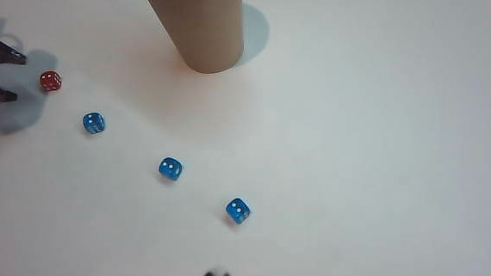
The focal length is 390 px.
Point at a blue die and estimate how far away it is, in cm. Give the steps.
Location: (236, 208)
Endpoints: (230, 202), (246, 218)
Size in pixels = sqrt((246 - 230)^2 + (218 - 202)^2) = 23 px
Physical size: about 1.4 cm
Depth = focal length * physical size / size in pixels = 390 * 1.4 / 23 = 23.7 cm
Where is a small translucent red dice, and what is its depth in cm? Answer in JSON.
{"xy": [51, 80], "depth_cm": 31.5}
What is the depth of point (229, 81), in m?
0.310
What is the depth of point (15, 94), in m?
0.313
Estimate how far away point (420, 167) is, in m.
0.257
